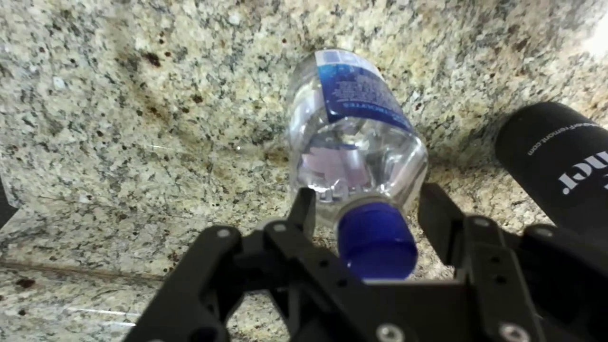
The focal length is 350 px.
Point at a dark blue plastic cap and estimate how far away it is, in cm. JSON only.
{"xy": [376, 245], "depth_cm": 12.6}
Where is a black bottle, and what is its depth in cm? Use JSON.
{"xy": [552, 143], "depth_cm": 25.9}
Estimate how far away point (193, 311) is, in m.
0.08
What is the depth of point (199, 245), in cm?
10.9
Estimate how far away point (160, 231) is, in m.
0.33
